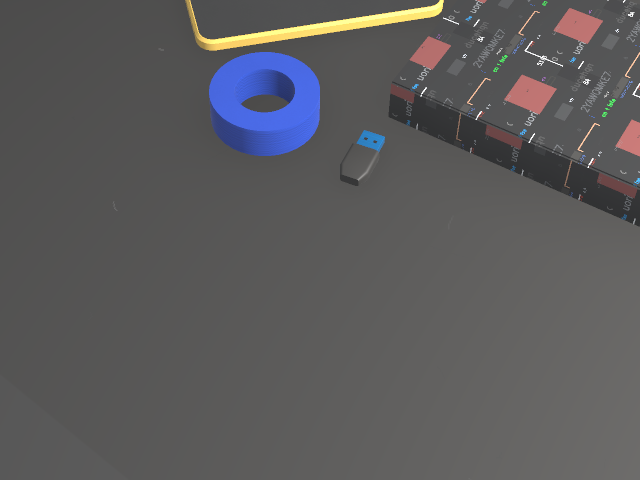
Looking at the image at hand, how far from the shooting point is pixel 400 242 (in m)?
0.615

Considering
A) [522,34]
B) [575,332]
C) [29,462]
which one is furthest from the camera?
[522,34]

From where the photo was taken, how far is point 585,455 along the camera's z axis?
0.544 metres

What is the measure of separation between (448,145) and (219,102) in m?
0.122

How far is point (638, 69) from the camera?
25.87 inches

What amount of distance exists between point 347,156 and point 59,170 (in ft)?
0.487

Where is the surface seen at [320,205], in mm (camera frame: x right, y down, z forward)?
(0, -17, 629)

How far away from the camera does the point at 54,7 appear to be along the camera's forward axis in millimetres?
718

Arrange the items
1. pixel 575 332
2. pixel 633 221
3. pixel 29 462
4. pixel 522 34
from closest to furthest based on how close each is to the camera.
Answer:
pixel 29 462
pixel 575 332
pixel 633 221
pixel 522 34

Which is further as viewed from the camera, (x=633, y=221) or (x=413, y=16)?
(x=413, y=16)

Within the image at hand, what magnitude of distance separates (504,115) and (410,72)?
5.6 centimetres

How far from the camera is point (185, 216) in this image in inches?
24.53

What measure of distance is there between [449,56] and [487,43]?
24 mm

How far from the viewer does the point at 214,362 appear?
0.570 meters

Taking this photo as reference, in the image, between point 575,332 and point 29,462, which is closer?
point 29,462

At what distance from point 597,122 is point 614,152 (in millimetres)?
21

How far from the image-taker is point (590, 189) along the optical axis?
2.048 ft

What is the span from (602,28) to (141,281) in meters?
0.286

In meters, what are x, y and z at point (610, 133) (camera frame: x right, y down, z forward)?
(0.147, -0.054, 0.628)

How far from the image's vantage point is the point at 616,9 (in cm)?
68.6

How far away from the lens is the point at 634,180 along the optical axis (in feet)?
1.997

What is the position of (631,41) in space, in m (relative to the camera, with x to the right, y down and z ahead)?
(0.168, -0.107, 0.670)

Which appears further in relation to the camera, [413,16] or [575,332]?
[413,16]
